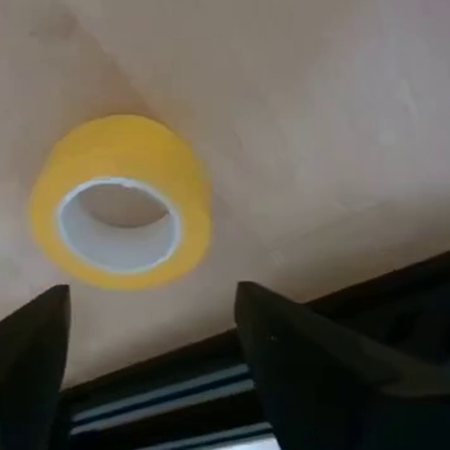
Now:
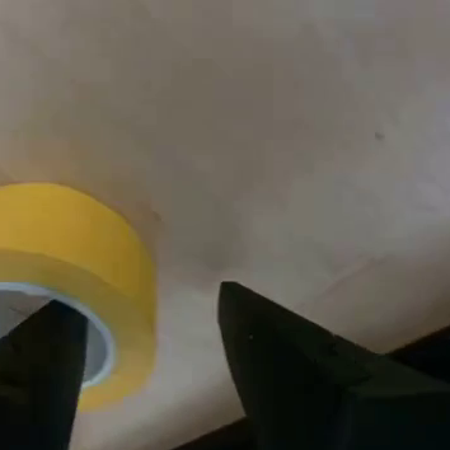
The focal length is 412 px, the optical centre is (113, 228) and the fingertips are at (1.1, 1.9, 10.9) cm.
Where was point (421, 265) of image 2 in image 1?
[414, 210]
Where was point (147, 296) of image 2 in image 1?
[205, 194]
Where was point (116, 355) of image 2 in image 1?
[181, 236]
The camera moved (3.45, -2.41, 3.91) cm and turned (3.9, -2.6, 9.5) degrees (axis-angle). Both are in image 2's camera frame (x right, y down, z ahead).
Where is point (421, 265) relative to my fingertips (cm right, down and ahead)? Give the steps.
In image 1: (414, 210)
Lens distortion: small
With the camera's turn undone = (414, 210) rotated by (-3.9, 2.6, -9.5) degrees = (437, 185)
Disparity in y = 185 − 265 = -80 px
Pixels from centre = 185 − 228 = -43 px
Depth = (focal length × move down − pixels from centre × move ahead) / disparity = (412 × (-2.41) − (-43) × 3.91) / (-80) = (-992.92 − (-168.13)) / (-80) = -824.79 / (-80) = 10.3 cm
Right of the camera = (x − centre x) × depth / focal length = (421 − 113) × 10.3 / 412 = 7.7 cm
Down from the camera = (y − centre y) × depth / focal length = (265 − 228) × 10.3 / 412 = 0.9 cm
Offset = (right, down, depth) − fingertips = (7.7, 0.9, 10.3) − (1.1, 1.9, 10.9) = (6.6, -1.0, -0.6) cm
Between the fingers? no
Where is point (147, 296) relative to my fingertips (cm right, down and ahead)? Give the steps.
In image 1: (205, 194)
Lens distortion: small
With the camera's turn undone = (205, 194) rotated by (-3.9, 2.6, -9.5) degrees = (220, 205)
Disparity in y = 205 − 296 = -91 px
Pixels from centre = 205 − 228 = -23 px
Depth = (focal length × move down − pixels from centre × move ahead) / disparity = (412 × (-2.41) − (-23) × 3.91) / (-91) = (-992.92 − (-89.93)) / (-91) = -902.99 / (-91) = 9.9 cm
Right of the camera = (x − centre x) × depth / focal length = (147 − 113) × 9.9 / 412 = 0.8 cm
Down from the camera = (y − centre y) × depth / focal length = (296 − 228) × 9.9 / 412 = 1.6 cm
Offset = (right, down, depth) − fingertips = (0.8, 1.6, 9.9) − (1.1, 1.9, 10.9) = (-0.3, -0.3, -1.0) cm
Between the fingers? yes
